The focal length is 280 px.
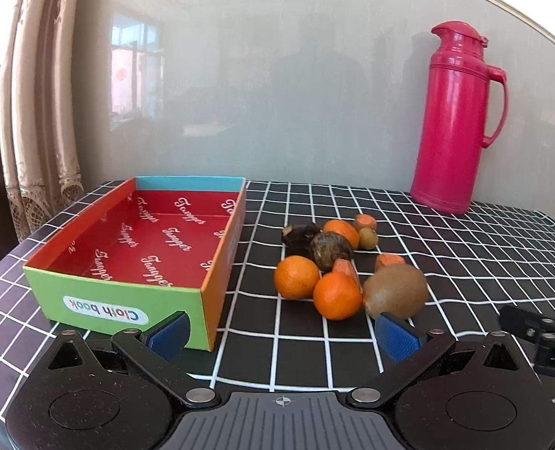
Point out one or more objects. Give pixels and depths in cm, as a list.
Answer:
- pink thermos (457, 118): 40.6 cm
- open cardboard box (133, 299): 16.3 cm
- black grid-checked tablecloth (322, 348): 19.5 cm

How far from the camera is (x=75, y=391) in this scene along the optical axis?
48 millimetres

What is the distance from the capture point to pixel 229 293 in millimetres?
246

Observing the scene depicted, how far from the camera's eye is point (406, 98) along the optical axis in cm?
50.1

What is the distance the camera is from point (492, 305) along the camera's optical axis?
231 mm

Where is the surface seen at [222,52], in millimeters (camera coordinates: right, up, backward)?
(-112, 350, -486)

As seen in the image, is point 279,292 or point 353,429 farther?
point 279,292

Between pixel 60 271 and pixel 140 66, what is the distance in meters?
0.50

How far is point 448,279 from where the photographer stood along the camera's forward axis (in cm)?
27.5

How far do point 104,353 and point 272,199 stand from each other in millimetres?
403

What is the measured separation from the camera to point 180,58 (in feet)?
1.61

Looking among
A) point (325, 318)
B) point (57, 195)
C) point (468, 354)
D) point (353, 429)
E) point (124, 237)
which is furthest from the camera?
point (57, 195)

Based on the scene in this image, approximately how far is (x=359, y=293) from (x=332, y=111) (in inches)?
16.61

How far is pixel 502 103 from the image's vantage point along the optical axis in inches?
18.43

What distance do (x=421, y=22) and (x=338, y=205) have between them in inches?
17.88

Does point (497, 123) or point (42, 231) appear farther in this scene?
point (497, 123)

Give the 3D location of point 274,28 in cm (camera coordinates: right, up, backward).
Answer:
(-0.8, 39.3, -46.2)

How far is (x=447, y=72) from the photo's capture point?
0.39 metres
